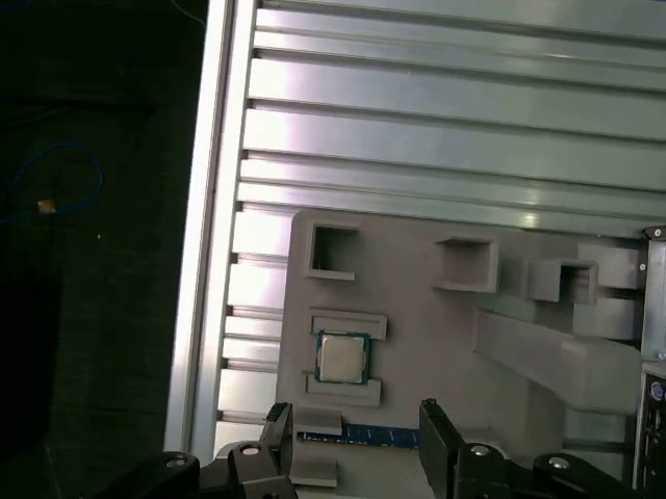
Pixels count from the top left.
What's the distance to pixel <91, 326> from the camera position? -> About 114.0 centimeters
distance camera the dark memory stick at <359, 438> -> About 28.4 centimeters
How far back from the lens is the cpu at <340, 359>? -> About 29.1 centimeters
How far does pixel <360, 393> lie from the point of view of this shot? -> About 29.4 centimeters
